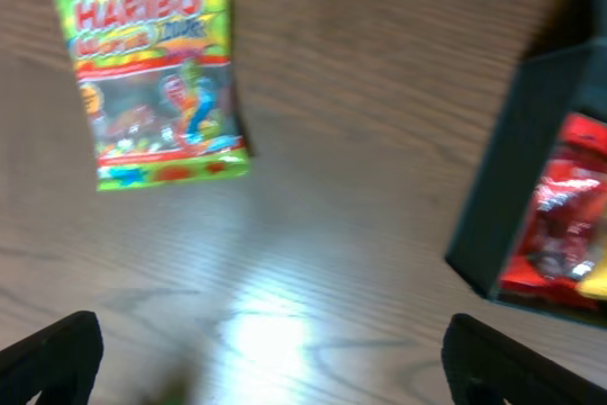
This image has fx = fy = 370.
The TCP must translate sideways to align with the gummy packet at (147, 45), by 10 centimetres to the left.
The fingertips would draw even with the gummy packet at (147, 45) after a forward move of 24 centimetres.
